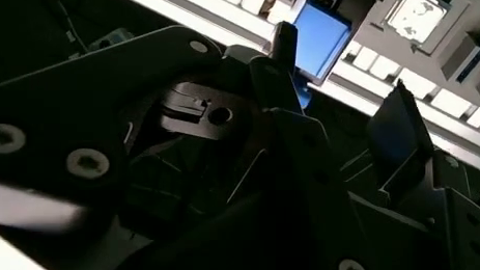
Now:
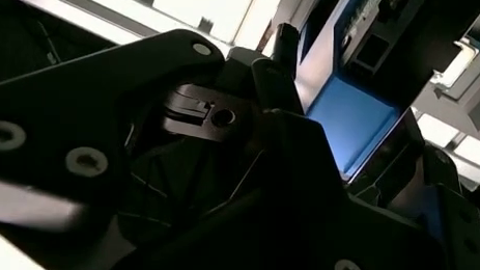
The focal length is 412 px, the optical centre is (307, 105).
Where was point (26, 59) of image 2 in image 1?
[46, 37]
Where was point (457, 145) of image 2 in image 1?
[433, 97]
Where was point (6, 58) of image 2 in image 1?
[27, 36]
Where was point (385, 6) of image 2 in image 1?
out of view
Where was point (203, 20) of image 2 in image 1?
out of view
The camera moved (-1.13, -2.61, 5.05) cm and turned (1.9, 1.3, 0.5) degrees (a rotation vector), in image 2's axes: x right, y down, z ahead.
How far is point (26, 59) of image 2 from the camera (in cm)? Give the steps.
Match in image 1: (46, 37)
Lens distortion: small
Corrected for the turn = (46, 37) rotated by (-1.9, -1.3, -0.5) degrees = (33, 52)
Parallax in x = 33 - 26 = 7 px, too small to triangulate
Depth by eye ≈ 119.2 cm
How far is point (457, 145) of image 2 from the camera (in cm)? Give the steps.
Match in image 1: (433, 97)
Lens distortion: small
Corrected for the turn = (433, 97) rotated by (-1.9, -1.3, -0.5) degrees = (423, 110)
Parallax in y = 110 - 145 = -35 px
Pixels from centre = 110 - 105 = 5 px
Depth = (focal length · move down - pixels from centre · move ahead) / parallax = (412 · (-2.61) - 5 · 5.05) / (-35) = (-1075.32 - 25.25) / (-35) = -1100.57 / (-35) = 31.4 cm
